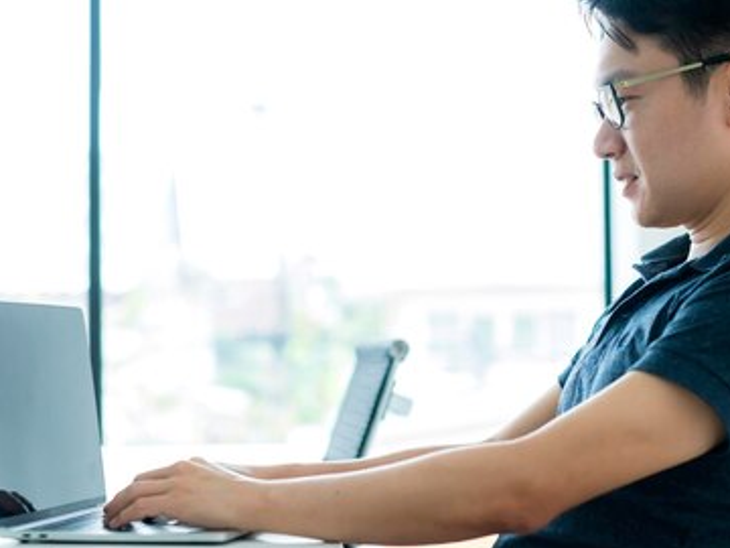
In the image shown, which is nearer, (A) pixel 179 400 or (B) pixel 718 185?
(B) pixel 718 185

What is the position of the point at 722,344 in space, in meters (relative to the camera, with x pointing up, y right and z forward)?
(-0.07, 0.35, 1.19)

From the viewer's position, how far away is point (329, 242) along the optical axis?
4103 mm

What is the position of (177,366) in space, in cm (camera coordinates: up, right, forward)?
(-30, -61, 411)

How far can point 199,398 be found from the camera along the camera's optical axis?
4.11m

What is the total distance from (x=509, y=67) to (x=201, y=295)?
1247 mm

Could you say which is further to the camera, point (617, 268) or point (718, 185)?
point (617, 268)

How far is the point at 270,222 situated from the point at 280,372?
0.49m

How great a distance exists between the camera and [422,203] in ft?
13.5

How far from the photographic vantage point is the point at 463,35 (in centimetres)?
407

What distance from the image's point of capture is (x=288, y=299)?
4126 millimetres

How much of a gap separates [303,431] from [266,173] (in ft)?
2.74

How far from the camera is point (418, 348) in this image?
4.03 m

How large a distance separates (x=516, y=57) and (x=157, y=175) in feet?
4.00

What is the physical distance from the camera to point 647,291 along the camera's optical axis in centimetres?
150

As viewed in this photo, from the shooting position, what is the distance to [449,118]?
13.3 ft

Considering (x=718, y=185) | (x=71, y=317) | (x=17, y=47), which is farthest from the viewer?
(x=17, y=47)

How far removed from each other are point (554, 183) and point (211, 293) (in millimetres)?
1184

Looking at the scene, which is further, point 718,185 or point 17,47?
point 17,47

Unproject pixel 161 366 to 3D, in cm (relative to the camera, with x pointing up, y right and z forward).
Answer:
(-30, -66, 410)

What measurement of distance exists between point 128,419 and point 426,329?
0.99 metres

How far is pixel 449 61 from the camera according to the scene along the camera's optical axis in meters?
4.06

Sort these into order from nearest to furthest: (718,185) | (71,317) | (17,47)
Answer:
1. (718,185)
2. (71,317)
3. (17,47)
